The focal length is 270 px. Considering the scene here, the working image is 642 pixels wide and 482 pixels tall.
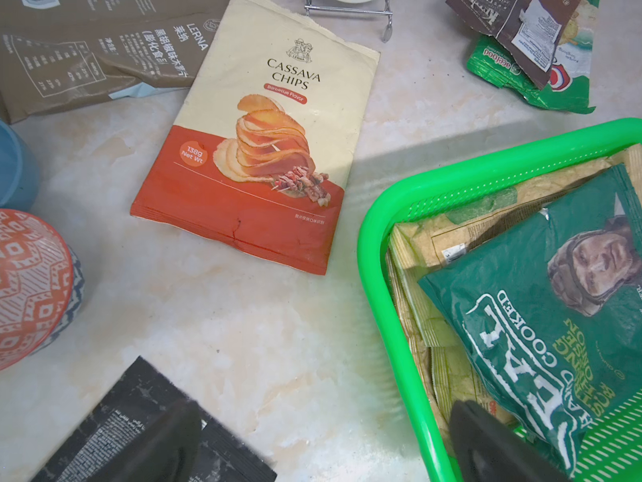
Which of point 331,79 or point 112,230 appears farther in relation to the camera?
point 331,79

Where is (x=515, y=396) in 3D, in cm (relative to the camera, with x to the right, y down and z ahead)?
(14.2, 10.6, 19.4)

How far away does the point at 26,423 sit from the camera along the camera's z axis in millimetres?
208

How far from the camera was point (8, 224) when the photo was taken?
200mm

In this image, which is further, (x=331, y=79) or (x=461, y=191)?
(x=331, y=79)

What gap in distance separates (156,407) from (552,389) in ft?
1.05

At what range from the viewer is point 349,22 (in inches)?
14.88

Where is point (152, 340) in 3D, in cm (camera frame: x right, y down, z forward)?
(-15.4, 8.5, 23.9)

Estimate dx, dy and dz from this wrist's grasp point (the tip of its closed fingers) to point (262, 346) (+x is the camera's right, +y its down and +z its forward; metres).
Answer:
(-0.054, 0.040, 0.160)

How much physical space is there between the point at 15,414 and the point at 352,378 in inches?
11.25

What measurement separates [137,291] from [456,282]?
0.929 ft

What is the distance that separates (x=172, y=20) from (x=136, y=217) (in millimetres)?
221

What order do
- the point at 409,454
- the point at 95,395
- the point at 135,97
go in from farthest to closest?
the point at 135,97, the point at 409,454, the point at 95,395

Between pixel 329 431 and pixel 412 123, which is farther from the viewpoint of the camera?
pixel 412 123

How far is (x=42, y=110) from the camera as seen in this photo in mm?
255

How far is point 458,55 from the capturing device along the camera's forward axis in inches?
15.64

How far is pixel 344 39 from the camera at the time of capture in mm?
370

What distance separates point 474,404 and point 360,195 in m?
0.25

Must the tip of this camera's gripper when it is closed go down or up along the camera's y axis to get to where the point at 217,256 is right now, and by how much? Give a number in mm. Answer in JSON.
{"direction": "up", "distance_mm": 39}

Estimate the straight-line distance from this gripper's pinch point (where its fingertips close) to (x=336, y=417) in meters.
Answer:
0.18

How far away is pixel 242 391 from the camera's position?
239mm

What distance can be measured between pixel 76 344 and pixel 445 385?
332 millimetres

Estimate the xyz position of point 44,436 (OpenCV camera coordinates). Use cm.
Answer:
(-22.7, 14.9, 20.8)

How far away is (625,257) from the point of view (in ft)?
0.88

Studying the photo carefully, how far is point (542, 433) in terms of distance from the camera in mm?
186

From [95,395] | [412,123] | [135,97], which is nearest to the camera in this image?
[95,395]

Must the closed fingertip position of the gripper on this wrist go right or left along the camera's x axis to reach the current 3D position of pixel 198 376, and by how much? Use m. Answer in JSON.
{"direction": "left", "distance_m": 0.110}
